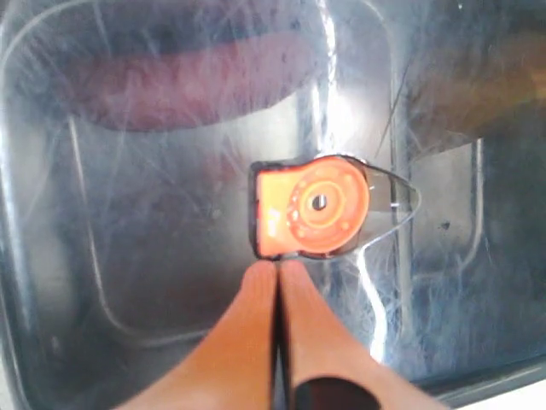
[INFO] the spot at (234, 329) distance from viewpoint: 8.3 cm
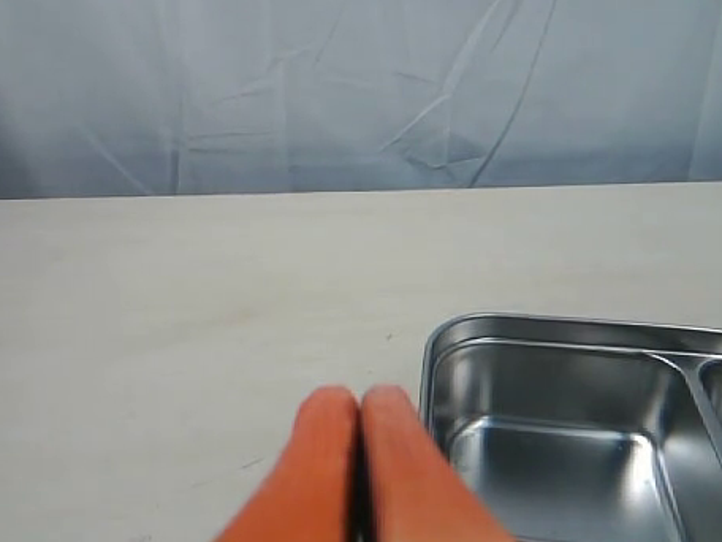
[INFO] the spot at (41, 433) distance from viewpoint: 42.1 cm
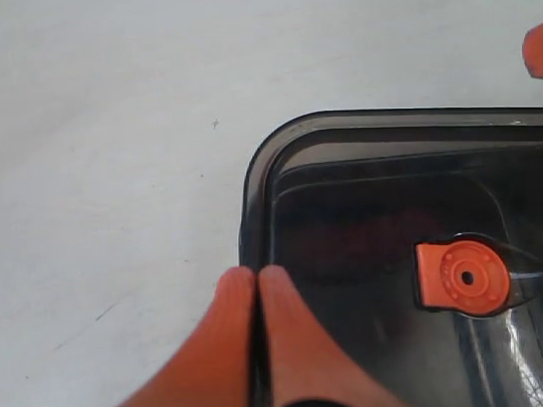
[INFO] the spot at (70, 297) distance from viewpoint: 27.4 cm
